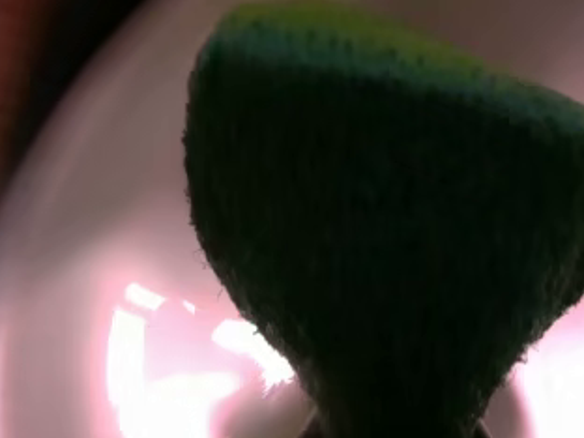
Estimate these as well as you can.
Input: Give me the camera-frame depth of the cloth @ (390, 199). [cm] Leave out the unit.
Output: 7.1
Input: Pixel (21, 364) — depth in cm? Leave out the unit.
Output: 10.6
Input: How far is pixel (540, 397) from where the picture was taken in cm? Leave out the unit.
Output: 11.3
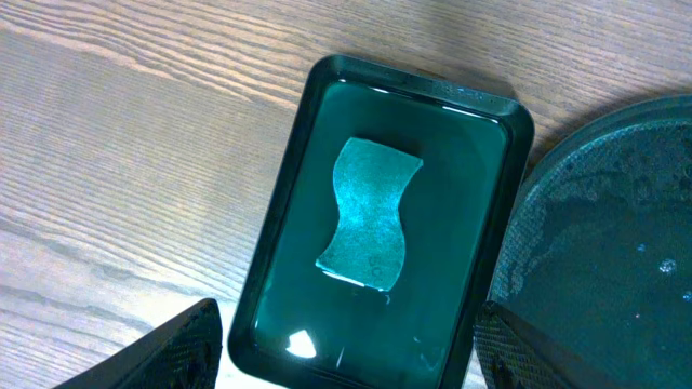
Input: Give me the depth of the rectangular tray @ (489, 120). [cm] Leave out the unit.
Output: 31.1
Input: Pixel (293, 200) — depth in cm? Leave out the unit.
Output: 32.2
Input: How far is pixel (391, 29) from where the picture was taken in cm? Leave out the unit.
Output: 32.9
